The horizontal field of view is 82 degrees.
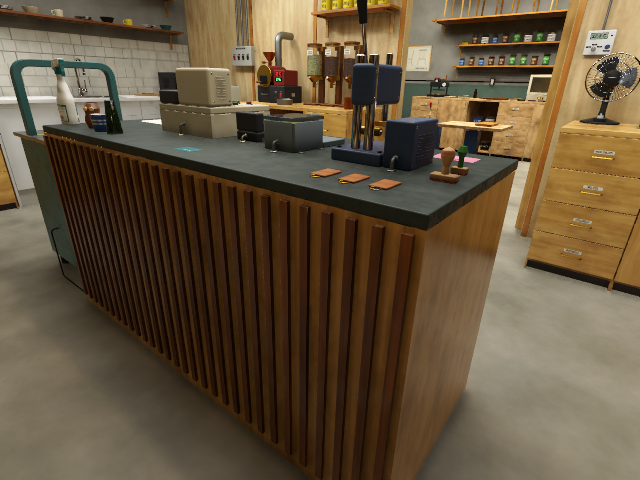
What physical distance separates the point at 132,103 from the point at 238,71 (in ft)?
4.10

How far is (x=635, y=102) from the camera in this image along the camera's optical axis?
233.4 cm

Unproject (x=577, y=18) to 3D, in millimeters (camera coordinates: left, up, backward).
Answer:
(-1652, 1421, -2377)

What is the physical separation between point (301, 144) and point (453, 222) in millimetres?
573

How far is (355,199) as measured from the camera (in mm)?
713

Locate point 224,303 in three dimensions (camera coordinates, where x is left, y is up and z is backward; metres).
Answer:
(0.284, -0.189, -1.104)

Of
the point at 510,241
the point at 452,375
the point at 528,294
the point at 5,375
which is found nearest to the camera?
the point at 452,375

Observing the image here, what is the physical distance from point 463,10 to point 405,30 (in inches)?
172.83

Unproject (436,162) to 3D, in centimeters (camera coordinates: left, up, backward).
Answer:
(-33.1, 22.0, -105.4)

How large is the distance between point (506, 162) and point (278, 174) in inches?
26.56

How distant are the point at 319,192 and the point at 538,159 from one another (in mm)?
2732

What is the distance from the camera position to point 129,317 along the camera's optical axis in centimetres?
164.2

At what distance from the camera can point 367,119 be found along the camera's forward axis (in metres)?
0.97

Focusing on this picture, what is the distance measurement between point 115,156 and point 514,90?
681.8 centimetres

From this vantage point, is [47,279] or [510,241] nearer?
[47,279]

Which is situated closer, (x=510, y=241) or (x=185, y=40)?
(x=510, y=241)

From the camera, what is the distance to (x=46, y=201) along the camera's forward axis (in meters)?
2.12

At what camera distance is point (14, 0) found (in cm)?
339.1

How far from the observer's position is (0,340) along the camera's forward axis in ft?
5.48

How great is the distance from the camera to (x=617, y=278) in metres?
2.14

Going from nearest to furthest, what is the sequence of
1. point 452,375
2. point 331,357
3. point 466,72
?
1. point 331,357
2. point 452,375
3. point 466,72

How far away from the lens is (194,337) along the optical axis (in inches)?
52.10

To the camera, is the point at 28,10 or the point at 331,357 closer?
the point at 331,357
